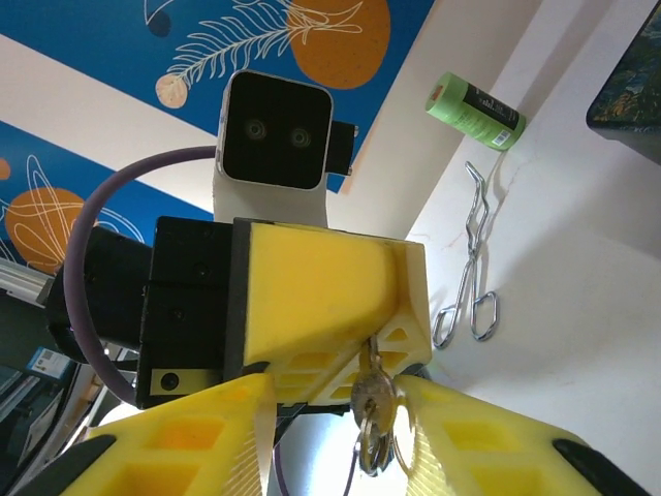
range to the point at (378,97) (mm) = 646
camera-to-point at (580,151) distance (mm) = 364
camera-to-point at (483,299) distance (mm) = 408
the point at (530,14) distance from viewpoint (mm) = 607
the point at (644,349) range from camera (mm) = 240
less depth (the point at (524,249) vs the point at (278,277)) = point at (278,277)
